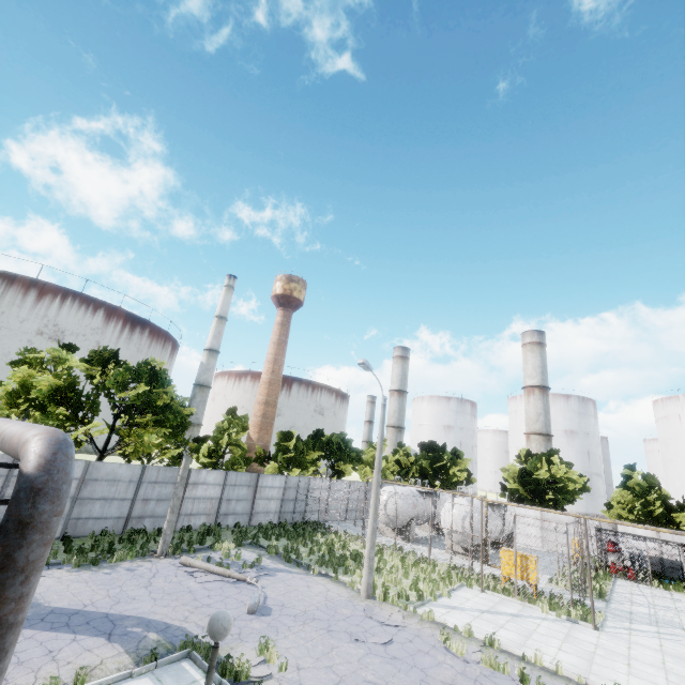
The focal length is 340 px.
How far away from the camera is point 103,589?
40.8 ft

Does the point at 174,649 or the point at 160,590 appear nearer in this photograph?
the point at 174,649

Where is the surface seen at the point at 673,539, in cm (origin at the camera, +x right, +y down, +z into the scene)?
(2749, 1639, 2842)

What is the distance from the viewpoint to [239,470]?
93.8ft

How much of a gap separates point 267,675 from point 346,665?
7.99 feet

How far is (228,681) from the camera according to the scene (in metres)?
8.45

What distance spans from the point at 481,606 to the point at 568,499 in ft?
93.9

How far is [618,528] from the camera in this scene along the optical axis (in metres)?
30.7

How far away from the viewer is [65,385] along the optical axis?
1792cm

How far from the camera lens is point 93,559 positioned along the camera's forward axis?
1450cm

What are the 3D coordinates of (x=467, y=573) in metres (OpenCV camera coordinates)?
(7.50, 13.87, 20.59)

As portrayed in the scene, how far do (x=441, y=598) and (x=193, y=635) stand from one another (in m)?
11.4

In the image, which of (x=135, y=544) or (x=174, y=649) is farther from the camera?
(x=135, y=544)

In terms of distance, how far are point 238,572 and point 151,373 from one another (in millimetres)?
12871

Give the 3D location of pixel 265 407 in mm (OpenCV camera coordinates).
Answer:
(-15124, 12797, 67688)

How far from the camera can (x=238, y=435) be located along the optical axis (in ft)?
97.1

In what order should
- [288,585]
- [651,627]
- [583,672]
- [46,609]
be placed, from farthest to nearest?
1. [651,627]
2. [288,585]
3. [583,672]
4. [46,609]

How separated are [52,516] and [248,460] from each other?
2577 centimetres

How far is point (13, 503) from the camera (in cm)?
416

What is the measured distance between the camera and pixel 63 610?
35.0ft

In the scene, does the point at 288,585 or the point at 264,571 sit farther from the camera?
the point at 264,571

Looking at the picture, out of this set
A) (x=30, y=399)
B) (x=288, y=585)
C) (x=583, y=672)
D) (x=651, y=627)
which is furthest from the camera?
(x=30, y=399)

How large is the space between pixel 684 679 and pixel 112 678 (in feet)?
59.1
